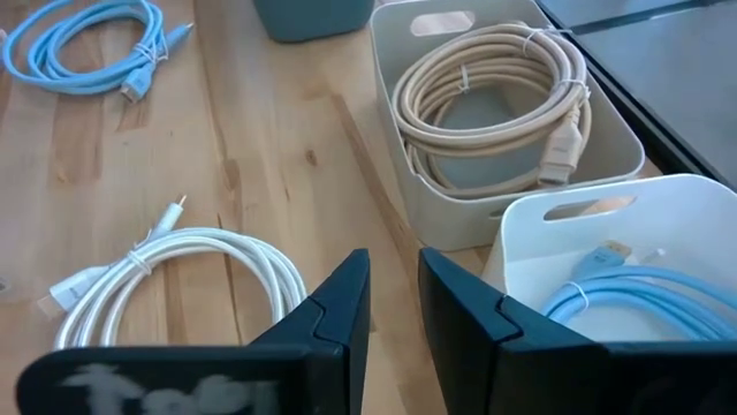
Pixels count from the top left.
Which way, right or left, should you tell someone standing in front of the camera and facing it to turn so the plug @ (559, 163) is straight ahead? left
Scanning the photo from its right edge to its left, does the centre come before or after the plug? after
